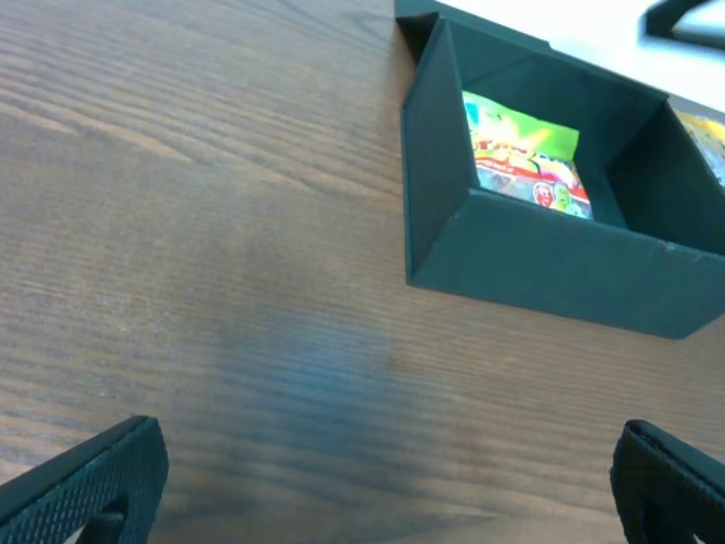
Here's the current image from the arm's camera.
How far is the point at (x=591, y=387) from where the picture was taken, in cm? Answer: roughly 28.0 cm
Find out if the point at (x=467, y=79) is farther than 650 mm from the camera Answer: nope
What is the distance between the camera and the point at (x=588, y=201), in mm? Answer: roughly 372 mm
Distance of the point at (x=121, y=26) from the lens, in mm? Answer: roughly 354 mm
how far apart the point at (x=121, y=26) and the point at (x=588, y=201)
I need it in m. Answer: roughly 0.367 m
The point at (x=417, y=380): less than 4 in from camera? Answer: nope
